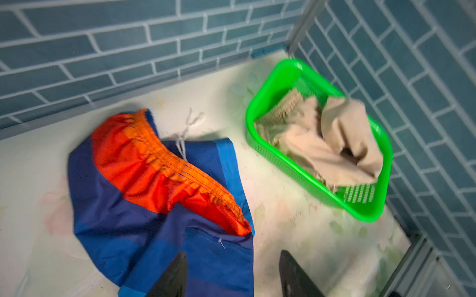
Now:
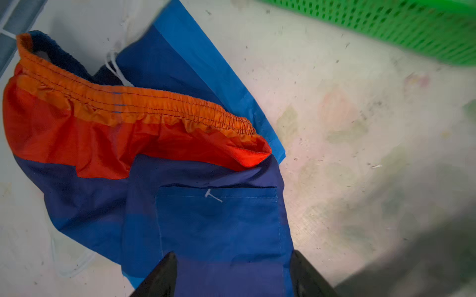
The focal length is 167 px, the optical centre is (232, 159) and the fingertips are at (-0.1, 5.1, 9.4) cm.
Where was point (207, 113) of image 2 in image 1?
[226, 198]
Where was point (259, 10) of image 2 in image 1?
[253, 153]
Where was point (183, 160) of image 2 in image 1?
[202, 216]
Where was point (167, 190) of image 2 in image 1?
[196, 231]
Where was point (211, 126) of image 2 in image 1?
[227, 205]
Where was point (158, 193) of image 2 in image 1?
[189, 231]
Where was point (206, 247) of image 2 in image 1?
[212, 273]
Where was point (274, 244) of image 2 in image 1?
[246, 283]
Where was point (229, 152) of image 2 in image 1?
[232, 223]
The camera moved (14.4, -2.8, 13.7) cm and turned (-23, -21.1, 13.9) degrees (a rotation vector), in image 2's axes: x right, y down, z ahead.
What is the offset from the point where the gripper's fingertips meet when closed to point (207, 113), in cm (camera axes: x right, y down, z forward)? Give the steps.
Match in image 1: (226, 198)
Lens distortion: small
Corrected for the turn = (226, 198) rotated by (23, 21.1, -13.9) degrees = (291, 123)
Parallax in x = 291 - 207 = 84 px
Pixels from centre = 291 - 232 = 59 px
Depth = (focal length * move right - pixels from centre * move ahead) / parallax = (167 * 14.4 - 59 * 13.7) / 84 = (2404.8 - 808.3) / 84 = 1596.5 / 84 = 19.0 cm
Right of the camera ≈ -2.9 cm
Down from the camera ≈ -4.8 cm
From the fingertips = (right, down, depth) - fingertips = (-2.9, -4.8, 19.0) - (-0.1, 5.1, 9.4) = (-2.8, -9.9, 9.6) cm
Between the fingers? no
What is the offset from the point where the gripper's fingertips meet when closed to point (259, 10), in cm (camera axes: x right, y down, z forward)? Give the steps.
Match in image 1: (253, 153)
Lens distortion: small
Corrected for the turn = (253, 153) rotated by (23, 21.1, -13.9) degrees = (317, 60)
Parallax in x = 317 - 259 = 58 px
Pixels from centre = 317 - 232 = 85 px
Depth = (focal length * move right - pixels from centre * move ahead) / parallax = (167 * 14.4 - 85 * 13.7) / 58 = (2404.8 - 1164.5) / 58 = 1240.3 / 58 = 21.4 cm
Right of the camera ≈ 3.4 cm
Down from the camera ≈ -17.9 cm
From the fingertips = (right, down, depth) - fingertips = (3.4, -17.9, 21.4) - (-0.1, 5.1, 9.4) = (3.5, -23.0, 12.0) cm
Between the fingers? no
